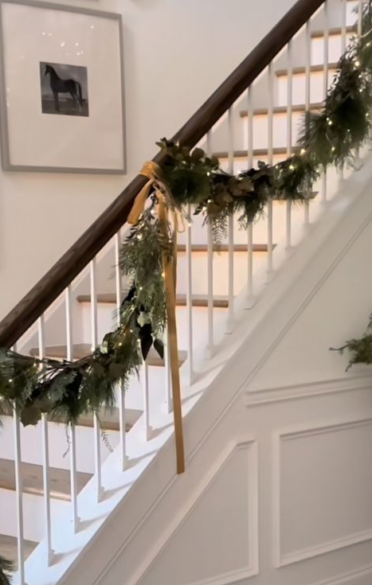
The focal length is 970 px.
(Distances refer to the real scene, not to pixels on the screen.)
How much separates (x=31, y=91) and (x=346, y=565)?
2.26 metres

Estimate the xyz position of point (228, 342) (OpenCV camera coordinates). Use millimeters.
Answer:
(142, 168, 3264)

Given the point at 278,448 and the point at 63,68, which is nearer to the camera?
the point at 278,448

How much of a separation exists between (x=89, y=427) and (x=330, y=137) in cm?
132

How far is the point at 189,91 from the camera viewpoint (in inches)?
182

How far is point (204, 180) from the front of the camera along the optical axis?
295cm

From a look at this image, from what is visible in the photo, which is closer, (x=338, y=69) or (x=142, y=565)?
(x=142, y=565)

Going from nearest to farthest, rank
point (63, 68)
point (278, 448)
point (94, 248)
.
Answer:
point (94, 248) < point (278, 448) < point (63, 68)

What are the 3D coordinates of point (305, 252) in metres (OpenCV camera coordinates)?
(0.43, -0.14, 3.48)

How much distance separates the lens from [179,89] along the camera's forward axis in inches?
180

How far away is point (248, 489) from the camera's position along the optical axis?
11.0ft

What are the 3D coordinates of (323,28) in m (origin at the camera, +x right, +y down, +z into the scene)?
(0.74, -1.42, 5.16)

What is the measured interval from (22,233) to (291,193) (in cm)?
124

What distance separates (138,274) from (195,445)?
2.14ft

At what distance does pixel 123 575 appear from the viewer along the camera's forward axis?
2.96 meters

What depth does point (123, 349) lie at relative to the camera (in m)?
2.79

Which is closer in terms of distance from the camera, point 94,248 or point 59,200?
point 94,248

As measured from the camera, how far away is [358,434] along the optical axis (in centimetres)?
378

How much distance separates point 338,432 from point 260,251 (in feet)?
2.49

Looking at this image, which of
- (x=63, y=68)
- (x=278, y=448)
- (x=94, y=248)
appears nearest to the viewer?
(x=94, y=248)

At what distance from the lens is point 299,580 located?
3.56 m

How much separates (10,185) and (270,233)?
1186 millimetres

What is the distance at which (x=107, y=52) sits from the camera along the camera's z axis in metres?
4.23
